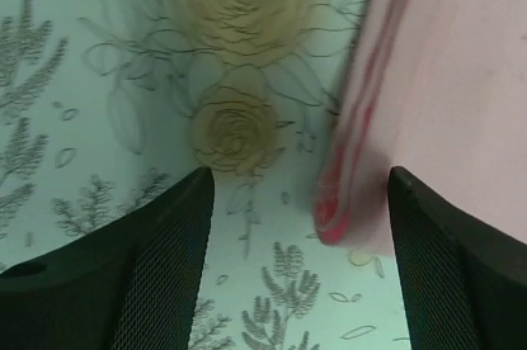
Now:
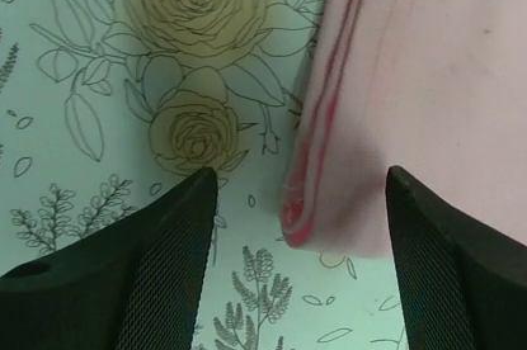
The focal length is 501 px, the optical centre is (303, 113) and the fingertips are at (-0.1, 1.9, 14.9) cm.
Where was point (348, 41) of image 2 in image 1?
[389, 44]
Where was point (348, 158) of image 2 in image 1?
[383, 160]
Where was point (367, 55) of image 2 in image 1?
[407, 58]
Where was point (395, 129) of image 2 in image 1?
[430, 133]
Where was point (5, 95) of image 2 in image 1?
[53, 87]
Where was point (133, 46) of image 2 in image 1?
[179, 42]
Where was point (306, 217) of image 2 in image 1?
[339, 216]
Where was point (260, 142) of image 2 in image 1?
[297, 141]
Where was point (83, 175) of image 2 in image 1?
[123, 168]
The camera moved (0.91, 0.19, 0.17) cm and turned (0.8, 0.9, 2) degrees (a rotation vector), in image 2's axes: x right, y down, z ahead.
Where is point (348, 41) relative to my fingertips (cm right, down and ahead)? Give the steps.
Same point in image 1: (389, 44)
Lens distortion: small
Corrected for the turn = (389, 44) rotated by (-0.8, -0.9, -2) degrees = (378, 48)
Shift in x = 378 - 348 = 30 px
Pixels from centre = 378 - 303 = 75 px
Depth = (focal length * move right - pixels from centre * move ahead) / shift = (501 * 0.91 - 75 * 0.17) / 30 = (455.91 - 12.75) / 30 = 443.16 / 30 = 14.8 cm
Right of the camera = (x - centre x) * depth / focal length = (348 - 303) * 14.8 / 501 = 1.3 cm
Down from the camera = (y - centre y) * depth / focal length = (41 - 113) * 14.8 / 501 = -2.1 cm
From the fingertips = (right, down, depth) - fingertips = (1.3, -2.1, 14.8) - (-0.1, 1.9, 14.9) = (1.4, -4.0, -0.1) cm
Would closing now pinch that exact spot? no
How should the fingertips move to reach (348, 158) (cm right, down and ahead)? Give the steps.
Same point in image 1: (383, 160)
Lens distortion: small
Corrected for the turn = (383, 160) rotated by (-0.8, -0.9, -2) degrees = (377, 164)
Shift in x = 377 - 348 = 29 px
Pixels from centre = 377 - 303 = 74 px
Depth = (focal length * move right - pixels from centre * move ahead) / shift = (501 * 0.91 - 74 * 0.17) / 29 = (455.91 - 12.58) / 29 = 443.33 / 29 = 15.3 cm
Right of the camera = (x - centre x) * depth / focal length = (348 - 303) * 15.3 / 501 = 1.4 cm
Down from the camera = (y - centre y) * depth / focal length = (158 - 113) * 15.3 / 501 = 1.4 cm
From the fingertips = (right, down, depth) - fingertips = (1.4, 1.4, 15.3) - (-0.1, 1.9, 14.9) = (1.5, -0.5, 0.4) cm
Would closing now pinch that exact spot? maybe
